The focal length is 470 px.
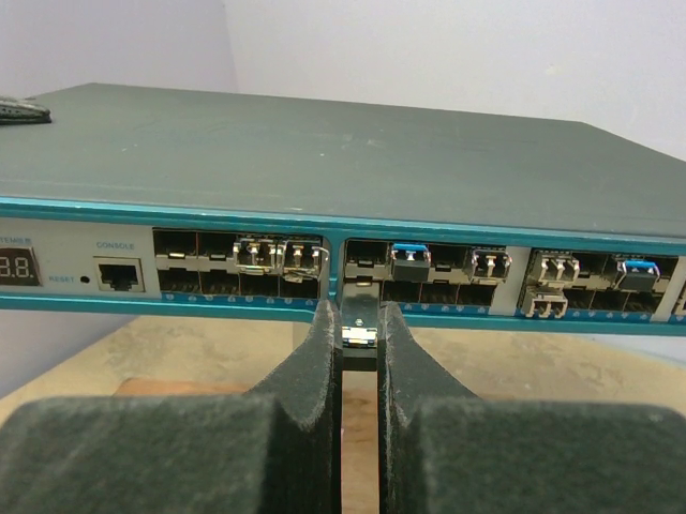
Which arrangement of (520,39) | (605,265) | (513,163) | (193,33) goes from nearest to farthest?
(605,265) → (513,163) → (520,39) → (193,33)

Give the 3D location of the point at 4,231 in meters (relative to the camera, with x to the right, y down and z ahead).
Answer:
(-0.111, -0.008, 0.158)

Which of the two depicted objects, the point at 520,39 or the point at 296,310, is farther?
the point at 520,39

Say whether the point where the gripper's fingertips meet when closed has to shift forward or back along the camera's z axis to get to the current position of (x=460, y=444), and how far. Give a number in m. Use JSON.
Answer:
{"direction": "back", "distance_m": 0.107}

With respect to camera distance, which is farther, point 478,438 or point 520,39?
point 520,39

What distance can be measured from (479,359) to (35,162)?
1.582 feet

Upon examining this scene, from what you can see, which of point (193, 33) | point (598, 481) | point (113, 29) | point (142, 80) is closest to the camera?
point (598, 481)

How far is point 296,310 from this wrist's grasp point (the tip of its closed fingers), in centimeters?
3.4

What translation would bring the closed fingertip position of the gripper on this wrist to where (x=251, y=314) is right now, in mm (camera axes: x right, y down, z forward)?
(-39, -7, 23)

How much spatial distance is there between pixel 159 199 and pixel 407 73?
1.669ft

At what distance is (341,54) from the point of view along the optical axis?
642mm

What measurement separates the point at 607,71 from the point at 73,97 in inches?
19.20

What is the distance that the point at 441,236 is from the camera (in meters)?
0.157

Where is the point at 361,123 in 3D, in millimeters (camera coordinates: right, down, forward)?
(13, -89, 312)

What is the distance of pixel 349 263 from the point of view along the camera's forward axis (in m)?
0.164

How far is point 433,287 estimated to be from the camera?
6.78 inches

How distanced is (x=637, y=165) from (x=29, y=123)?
0.334 metres

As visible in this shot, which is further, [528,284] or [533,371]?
[533,371]

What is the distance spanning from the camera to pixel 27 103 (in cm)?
25.0

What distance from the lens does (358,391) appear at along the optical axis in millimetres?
499

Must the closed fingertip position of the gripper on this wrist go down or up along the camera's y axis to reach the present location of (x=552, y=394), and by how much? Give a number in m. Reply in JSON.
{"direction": "down", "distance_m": 0.120}

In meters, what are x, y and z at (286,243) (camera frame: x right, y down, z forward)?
(-0.018, -0.004, 0.156)

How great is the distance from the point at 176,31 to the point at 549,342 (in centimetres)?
65.0

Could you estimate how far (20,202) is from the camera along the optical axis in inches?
5.90

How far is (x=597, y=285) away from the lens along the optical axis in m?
0.169

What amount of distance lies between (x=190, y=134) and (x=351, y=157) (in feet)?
0.301

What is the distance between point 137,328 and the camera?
25.94 inches
